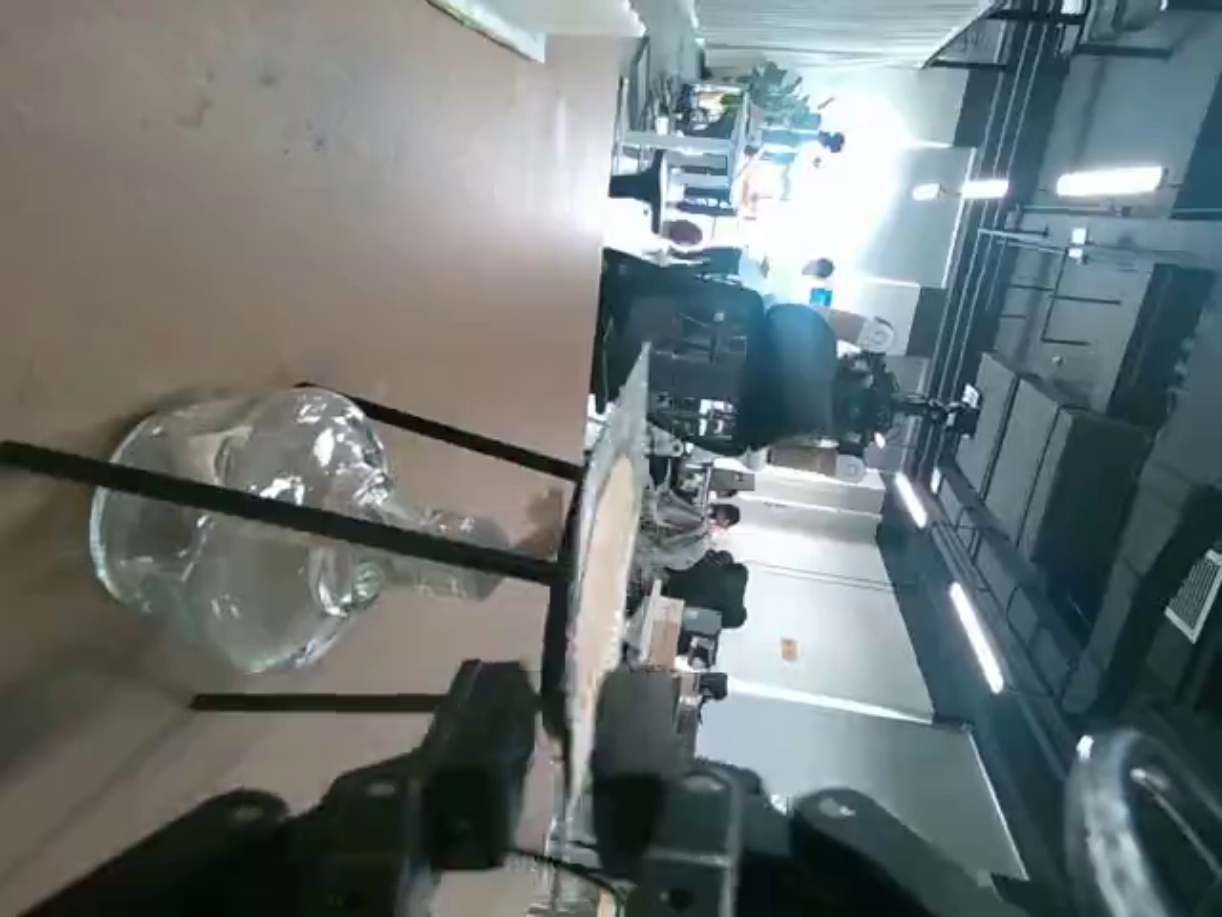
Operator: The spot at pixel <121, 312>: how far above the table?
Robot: Its height is 0.00 m.
